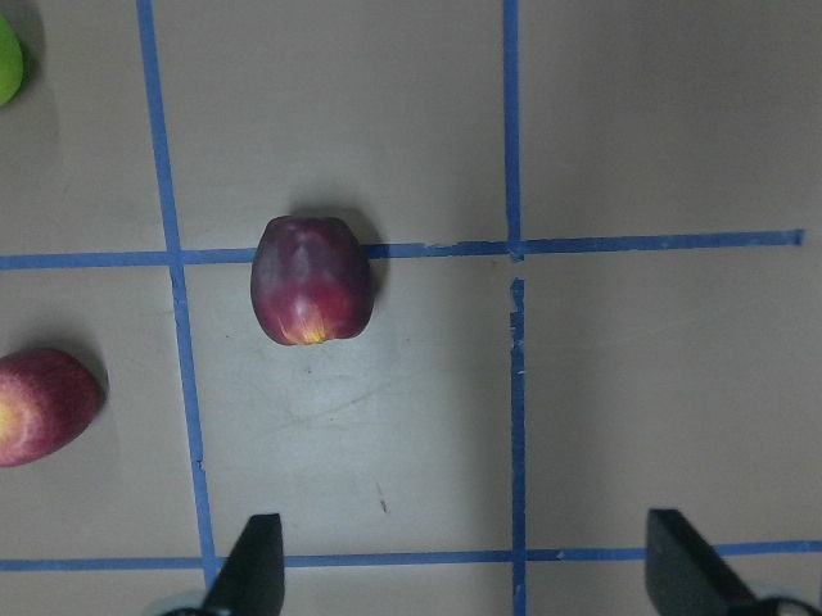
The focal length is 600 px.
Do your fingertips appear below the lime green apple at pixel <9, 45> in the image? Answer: Yes.
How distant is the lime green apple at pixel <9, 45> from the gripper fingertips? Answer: About 16.0 in.
